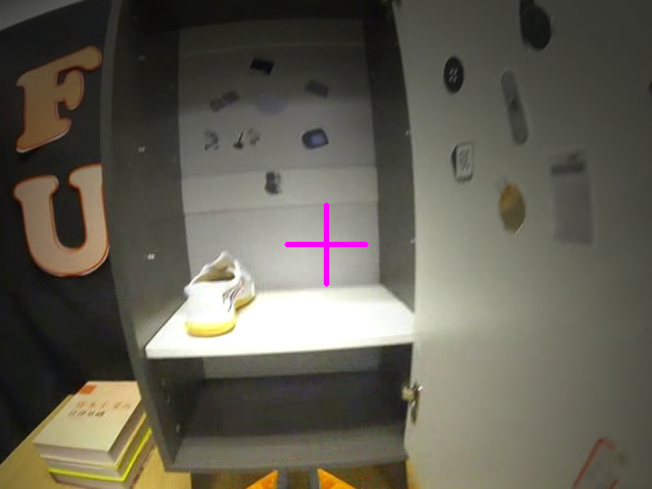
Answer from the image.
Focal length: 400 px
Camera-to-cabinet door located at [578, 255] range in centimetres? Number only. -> 19.0
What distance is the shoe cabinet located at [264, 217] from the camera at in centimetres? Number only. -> 72.6
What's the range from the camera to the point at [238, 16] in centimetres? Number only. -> 66.3
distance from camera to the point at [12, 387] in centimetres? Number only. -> 83.9
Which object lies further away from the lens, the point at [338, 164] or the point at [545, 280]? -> point at [338, 164]
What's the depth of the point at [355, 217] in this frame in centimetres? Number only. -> 73.7
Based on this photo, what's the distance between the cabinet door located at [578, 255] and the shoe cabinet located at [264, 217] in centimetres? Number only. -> 59.3
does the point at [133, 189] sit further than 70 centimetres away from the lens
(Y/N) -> N
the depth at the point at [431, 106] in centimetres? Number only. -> 37.4
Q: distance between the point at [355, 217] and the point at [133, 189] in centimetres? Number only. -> 40.2
